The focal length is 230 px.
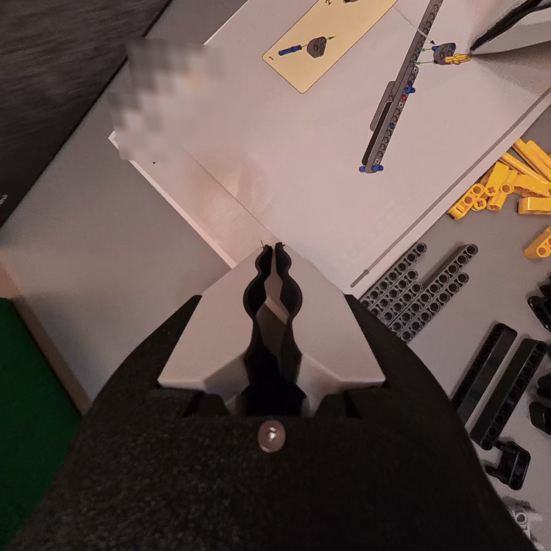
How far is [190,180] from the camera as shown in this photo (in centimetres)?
15.6

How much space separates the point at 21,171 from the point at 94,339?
0.120 m

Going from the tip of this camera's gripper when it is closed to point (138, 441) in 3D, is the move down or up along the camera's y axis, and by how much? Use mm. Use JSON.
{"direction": "down", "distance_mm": 51}

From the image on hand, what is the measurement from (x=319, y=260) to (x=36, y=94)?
19.5 centimetres

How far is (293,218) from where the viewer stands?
5.95 inches

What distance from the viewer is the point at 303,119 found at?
5.99 inches

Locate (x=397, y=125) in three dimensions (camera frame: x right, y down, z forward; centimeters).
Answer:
(7.8, -9.6, 14.8)

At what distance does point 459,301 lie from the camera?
0.476ft

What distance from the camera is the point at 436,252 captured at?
0.482 feet

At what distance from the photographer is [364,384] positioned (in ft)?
0.211

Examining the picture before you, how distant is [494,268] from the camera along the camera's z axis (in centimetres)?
14.5

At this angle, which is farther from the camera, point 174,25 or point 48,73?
point 174,25

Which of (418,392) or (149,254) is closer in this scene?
(418,392)

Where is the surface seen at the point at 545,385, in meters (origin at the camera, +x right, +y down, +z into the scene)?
(0.157, 0.064, 0.134)

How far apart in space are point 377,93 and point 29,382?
279mm

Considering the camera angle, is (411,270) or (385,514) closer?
(385,514)

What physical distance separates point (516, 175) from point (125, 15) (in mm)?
262

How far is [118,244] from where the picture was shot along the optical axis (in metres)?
0.159

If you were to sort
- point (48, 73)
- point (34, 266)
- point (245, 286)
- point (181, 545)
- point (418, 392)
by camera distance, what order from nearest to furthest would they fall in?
point (181, 545), point (418, 392), point (245, 286), point (48, 73), point (34, 266)

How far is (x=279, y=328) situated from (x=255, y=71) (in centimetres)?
17.2

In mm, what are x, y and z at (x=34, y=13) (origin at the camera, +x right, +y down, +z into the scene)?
(-122, -133, 117)

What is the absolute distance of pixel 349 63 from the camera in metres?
0.150

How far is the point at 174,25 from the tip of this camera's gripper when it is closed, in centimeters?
17.6

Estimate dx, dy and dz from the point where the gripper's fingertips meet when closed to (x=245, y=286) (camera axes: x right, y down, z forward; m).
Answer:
(-0.013, 0.019, -0.052)

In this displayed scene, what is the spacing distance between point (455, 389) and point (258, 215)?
0.541 feet

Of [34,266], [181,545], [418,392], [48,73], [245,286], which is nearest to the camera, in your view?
[181,545]

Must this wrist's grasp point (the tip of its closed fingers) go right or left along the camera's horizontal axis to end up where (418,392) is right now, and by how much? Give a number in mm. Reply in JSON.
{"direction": "right", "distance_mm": 38}
